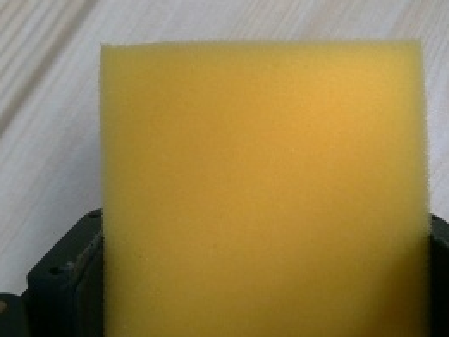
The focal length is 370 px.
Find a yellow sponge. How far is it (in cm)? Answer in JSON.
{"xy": [265, 143], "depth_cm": 7.2}
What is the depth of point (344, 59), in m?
0.07
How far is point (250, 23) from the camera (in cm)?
15.2
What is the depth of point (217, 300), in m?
0.07
